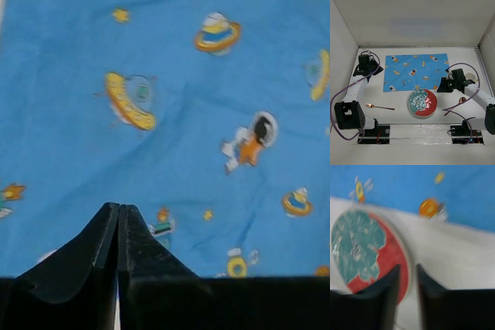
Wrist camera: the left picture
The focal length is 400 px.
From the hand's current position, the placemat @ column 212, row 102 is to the right.
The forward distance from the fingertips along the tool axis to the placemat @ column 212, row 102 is 19 centimeters.
